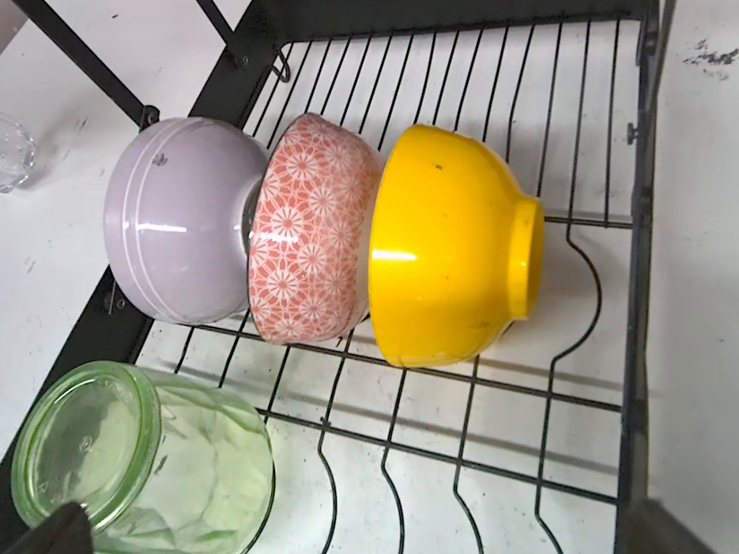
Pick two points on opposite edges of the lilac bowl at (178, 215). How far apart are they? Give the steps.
Actual size ~ 10.4 cm
Edges: (167, 321), (195, 117)
Size in pixels = sqrt((195 - 167)**2 + (321 - 117)**2) = 206 px
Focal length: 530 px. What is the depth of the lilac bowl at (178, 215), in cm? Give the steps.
Depth = focal length * actual size / size in pixels = 530 * 10.4 / 206 = 26.8 cm
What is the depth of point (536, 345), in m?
0.279
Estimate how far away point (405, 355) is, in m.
0.233
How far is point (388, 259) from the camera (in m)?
0.214
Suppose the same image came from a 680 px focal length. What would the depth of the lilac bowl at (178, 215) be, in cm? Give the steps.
Depth = focal length * actual size / size in pixels = 680 * 10.4 / 206 = 34.3 cm
